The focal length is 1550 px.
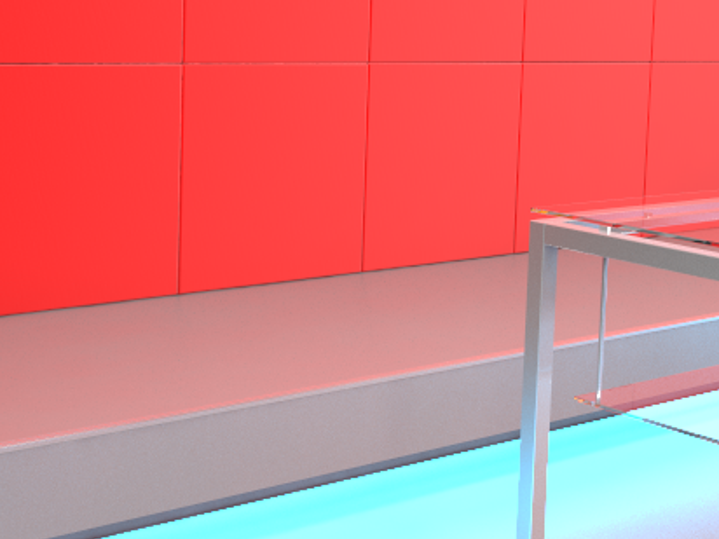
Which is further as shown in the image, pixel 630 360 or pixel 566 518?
pixel 630 360

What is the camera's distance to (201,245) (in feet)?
11.3

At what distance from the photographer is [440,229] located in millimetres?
3850

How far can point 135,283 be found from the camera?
334 centimetres

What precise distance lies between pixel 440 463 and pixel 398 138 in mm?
934

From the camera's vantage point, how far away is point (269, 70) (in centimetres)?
346

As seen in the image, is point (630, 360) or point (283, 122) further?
point (283, 122)

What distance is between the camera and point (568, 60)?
4031mm

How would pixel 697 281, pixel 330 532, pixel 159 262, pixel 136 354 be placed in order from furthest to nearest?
pixel 697 281, pixel 159 262, pixel 136 354, pixel 330 532

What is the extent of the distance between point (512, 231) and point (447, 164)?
0.30 meters

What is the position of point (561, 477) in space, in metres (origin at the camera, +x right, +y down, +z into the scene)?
(0.39, 0.40, 3.02)

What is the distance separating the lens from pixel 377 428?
2.76 m

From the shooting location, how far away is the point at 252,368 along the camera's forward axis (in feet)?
9.19

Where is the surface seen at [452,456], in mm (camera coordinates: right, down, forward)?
(190, 375, 3146)

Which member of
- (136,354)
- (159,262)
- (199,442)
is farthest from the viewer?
(159,262)

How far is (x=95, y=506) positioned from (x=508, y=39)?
1894mm

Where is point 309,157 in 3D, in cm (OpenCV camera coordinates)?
(-11, -26, 357)

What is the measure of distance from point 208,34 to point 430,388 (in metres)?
1.00

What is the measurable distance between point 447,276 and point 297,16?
28.2 inches

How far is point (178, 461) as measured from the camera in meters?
2.52

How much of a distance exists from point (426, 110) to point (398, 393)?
1.16m

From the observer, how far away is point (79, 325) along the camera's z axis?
311 cm

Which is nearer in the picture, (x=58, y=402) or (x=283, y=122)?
(x=58, y=402)
